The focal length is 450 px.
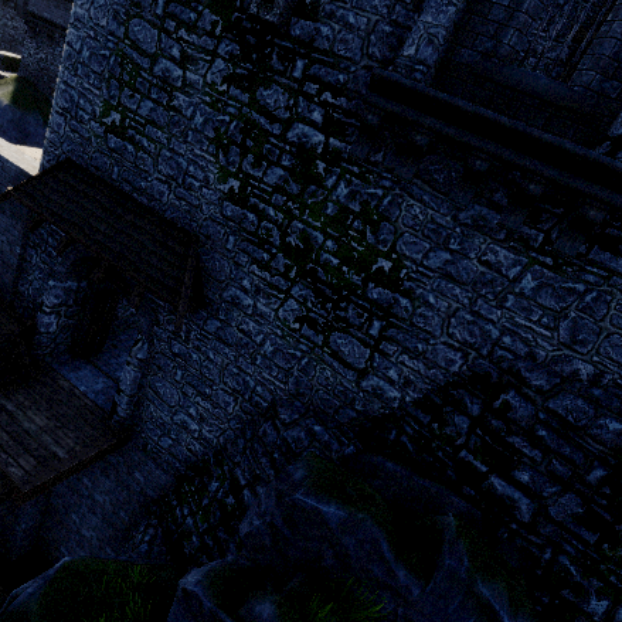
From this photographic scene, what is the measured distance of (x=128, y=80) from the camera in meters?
9.81

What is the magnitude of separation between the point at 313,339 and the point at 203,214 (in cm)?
359

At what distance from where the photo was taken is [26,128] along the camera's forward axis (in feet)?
79.6

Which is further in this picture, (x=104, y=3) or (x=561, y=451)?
(x=104, y=3)

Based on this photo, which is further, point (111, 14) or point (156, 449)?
point (156, 449)

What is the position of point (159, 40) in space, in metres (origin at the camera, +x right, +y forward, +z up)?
(-3.20, 9.34, 5.66)

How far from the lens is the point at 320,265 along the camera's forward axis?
881cm

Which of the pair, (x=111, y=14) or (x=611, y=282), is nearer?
(x=611, y=282)

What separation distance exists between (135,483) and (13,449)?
3.27 meters

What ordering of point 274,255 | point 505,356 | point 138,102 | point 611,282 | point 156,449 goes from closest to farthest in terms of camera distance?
point 611,282, point 505,356, point 274,255, point 138,102, point 156,449

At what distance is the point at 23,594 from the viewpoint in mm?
8611

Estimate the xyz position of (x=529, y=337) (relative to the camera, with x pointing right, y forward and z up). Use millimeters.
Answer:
(3520, 7641, -443)

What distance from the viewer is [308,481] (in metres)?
7.31

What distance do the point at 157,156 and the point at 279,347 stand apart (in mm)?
5010

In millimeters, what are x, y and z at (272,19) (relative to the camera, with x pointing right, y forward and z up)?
(-717, 8217, 5277)

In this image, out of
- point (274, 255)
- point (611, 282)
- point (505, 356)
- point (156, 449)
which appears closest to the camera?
point (611, 282)

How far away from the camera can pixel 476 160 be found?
7110 millimetres

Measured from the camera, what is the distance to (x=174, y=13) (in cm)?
910

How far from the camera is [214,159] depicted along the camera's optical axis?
9.31 metres

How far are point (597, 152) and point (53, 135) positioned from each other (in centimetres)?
1151

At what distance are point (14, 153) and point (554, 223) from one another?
13371mm

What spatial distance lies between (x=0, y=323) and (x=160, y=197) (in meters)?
5.97

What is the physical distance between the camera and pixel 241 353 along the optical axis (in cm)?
985
